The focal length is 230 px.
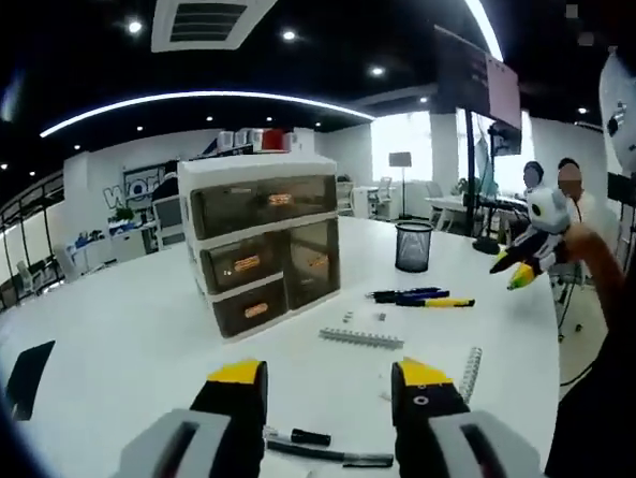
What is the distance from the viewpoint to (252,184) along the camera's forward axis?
27.2 cm

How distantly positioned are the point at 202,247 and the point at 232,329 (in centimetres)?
12.0

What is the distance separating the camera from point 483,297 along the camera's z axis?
32.8 cm

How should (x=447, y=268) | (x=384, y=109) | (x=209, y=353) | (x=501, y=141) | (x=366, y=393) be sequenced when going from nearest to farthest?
(x=366, y=393) < (x=209, y=353) < (x=447, y=268) < (x=501, y=141) < (x=384, y=109)

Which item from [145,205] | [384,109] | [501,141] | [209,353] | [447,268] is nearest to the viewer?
[209,353]

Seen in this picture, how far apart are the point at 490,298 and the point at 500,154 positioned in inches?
72.07

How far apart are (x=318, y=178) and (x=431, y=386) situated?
1.015 feet

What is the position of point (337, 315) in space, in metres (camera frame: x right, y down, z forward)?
(0.029, 0.116, 0.329)

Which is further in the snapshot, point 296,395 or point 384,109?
point 384,109

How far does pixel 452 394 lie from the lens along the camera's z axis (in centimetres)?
6.2

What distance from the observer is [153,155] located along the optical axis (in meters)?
3.820

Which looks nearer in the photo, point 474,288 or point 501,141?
point 474,288

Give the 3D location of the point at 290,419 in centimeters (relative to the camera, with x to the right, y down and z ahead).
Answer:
(-2.9, 16.9, 16.3)

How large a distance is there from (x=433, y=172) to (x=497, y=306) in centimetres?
488.9

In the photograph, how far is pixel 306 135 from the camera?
5.860 meters

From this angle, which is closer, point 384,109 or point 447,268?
point 447,268

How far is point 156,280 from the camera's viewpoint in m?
0.510

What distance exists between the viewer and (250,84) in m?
3.128

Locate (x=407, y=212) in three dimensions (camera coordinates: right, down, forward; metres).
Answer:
(2.061, -0.648, 4.962)

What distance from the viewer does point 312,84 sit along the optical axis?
11.419 feet

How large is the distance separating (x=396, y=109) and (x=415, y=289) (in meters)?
5.353

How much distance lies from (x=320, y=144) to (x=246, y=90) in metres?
3.438

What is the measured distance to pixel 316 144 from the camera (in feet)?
20.997
